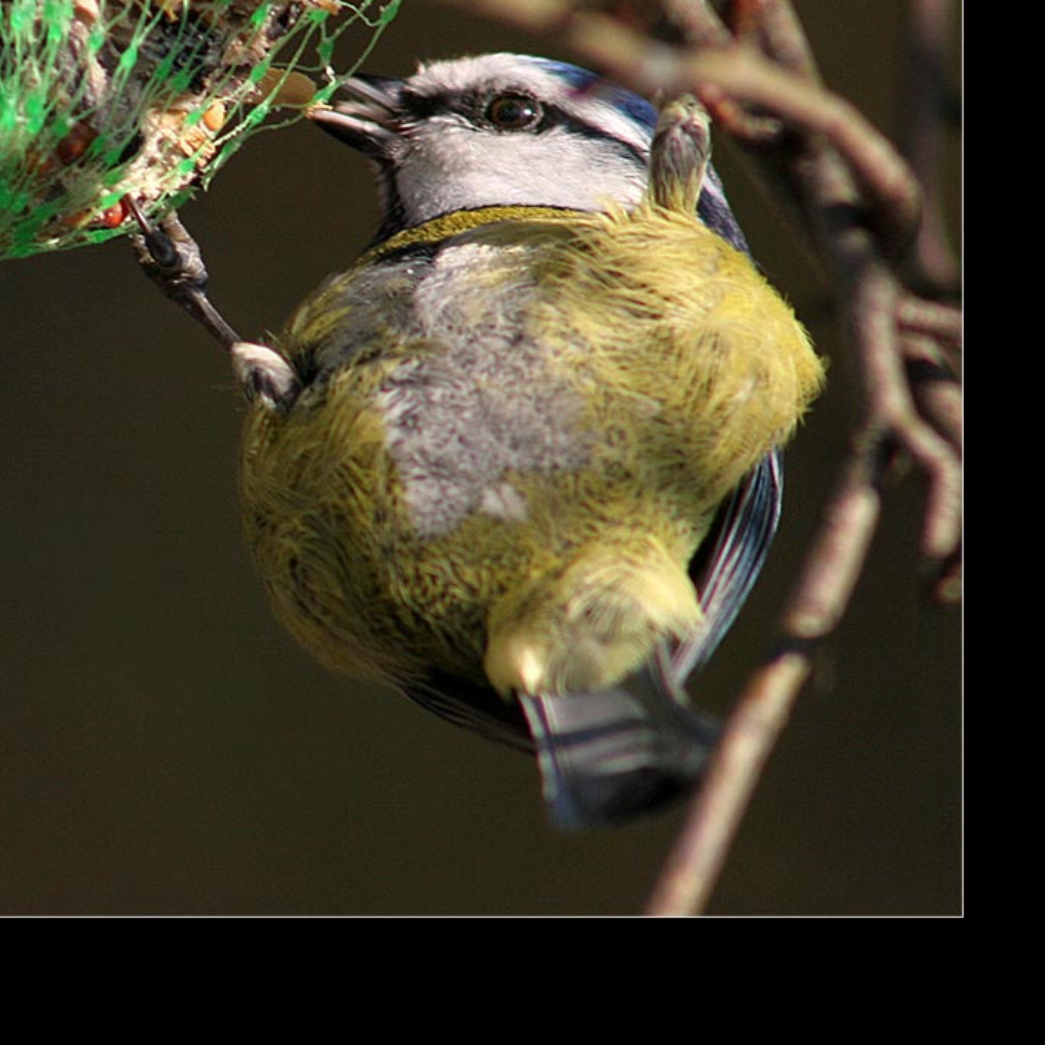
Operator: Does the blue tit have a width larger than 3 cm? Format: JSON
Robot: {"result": true}
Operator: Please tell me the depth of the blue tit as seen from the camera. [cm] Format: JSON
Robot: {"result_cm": 27.1}
